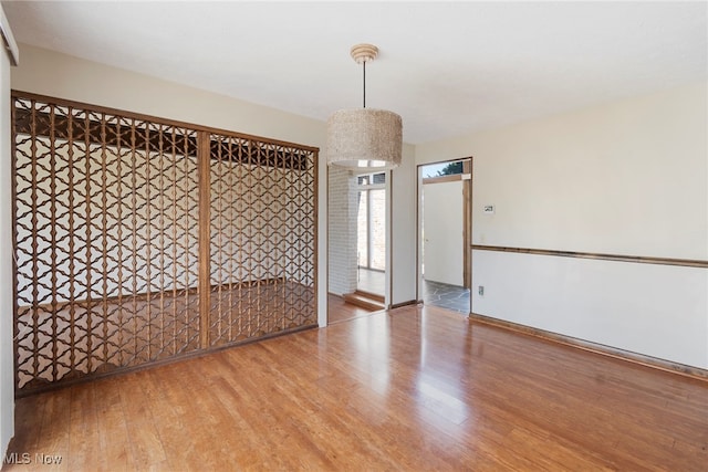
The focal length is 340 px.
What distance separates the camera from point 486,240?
440 cm

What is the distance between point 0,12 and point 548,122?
4417 mm

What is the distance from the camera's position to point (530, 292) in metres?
3.97

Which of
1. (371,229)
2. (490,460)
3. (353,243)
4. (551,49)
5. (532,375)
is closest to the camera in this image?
(490,460)

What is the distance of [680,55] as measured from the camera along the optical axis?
2414 millimetres

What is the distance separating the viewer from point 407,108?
3586 mm

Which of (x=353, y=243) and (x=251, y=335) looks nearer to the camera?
(x=251, y=335)

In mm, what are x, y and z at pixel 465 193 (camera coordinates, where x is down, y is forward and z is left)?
(-778, 6312, -2058)

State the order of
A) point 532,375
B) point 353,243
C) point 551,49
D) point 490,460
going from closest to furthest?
point 490,460 < point 551,49 < point 532,375 < point 353,243

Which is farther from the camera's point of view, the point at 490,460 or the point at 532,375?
the point at 532,375

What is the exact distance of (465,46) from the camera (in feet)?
7.61

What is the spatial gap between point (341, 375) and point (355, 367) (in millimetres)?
194

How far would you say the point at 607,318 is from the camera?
3.37 meters

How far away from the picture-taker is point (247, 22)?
2.09 meters

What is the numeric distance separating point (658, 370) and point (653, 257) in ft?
3.29

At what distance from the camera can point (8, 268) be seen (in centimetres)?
189

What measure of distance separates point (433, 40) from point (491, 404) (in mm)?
2507

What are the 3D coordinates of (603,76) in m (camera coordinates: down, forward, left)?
(-1.29, 2.76, -2.02)

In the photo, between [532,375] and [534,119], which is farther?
[534,119]

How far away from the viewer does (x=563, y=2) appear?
1.86 m

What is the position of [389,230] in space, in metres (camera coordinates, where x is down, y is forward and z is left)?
(-0.08, 4.95, -0.52)

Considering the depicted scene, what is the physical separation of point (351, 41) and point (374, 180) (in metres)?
4.87

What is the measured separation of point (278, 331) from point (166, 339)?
1.11 m
